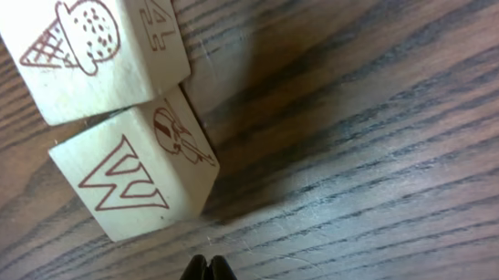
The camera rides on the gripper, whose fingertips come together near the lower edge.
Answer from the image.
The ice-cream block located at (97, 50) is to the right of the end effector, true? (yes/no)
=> no
